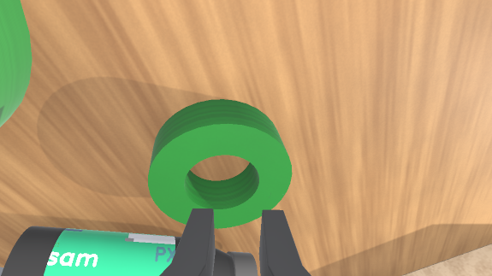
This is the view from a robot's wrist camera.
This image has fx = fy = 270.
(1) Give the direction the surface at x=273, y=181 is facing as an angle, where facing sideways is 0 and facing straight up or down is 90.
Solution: 90 deg
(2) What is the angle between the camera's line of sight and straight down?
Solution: 36 deg
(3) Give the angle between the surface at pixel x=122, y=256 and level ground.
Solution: 84 deg
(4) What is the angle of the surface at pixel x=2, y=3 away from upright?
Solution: 0 deg
